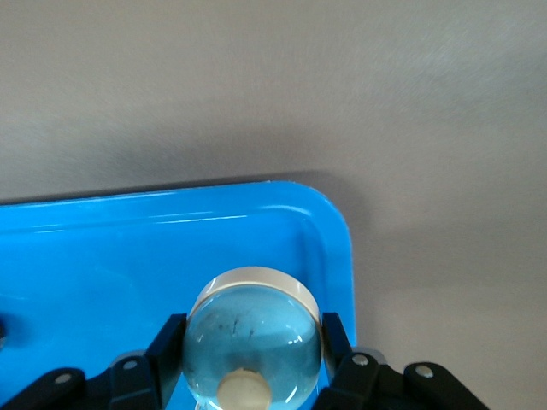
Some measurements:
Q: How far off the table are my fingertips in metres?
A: ~0.049 m
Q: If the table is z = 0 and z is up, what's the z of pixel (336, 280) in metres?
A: ~0.033 m
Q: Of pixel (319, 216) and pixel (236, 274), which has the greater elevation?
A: pixel (236, 274)
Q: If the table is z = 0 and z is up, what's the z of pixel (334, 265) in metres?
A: ~0.033 m
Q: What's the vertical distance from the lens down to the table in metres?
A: ~0.190 m
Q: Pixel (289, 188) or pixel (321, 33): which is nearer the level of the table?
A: pixel (321, 33)
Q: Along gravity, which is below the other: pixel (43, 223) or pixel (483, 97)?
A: pixel (483, 97)
